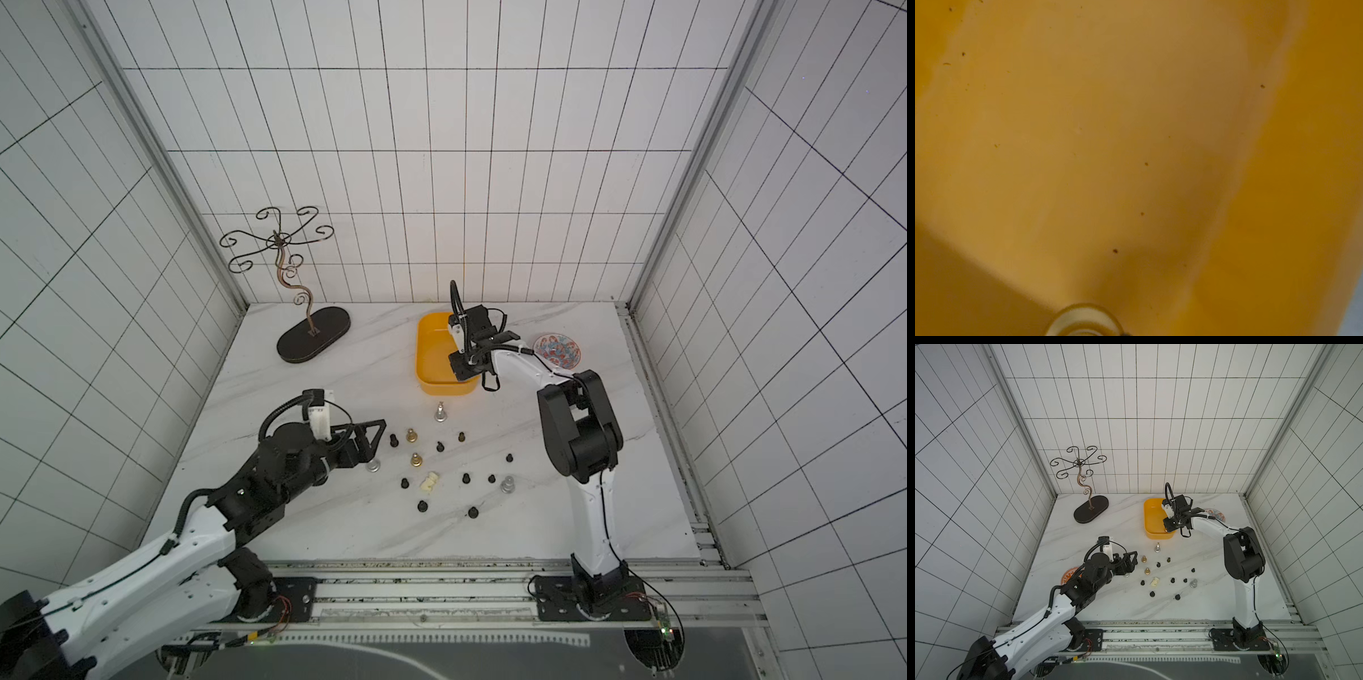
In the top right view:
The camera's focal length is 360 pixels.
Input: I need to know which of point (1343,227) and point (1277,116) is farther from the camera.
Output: point (1277,116)
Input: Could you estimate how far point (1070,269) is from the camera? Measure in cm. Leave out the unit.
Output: 15.0
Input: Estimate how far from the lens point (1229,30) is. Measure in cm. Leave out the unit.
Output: 16.6
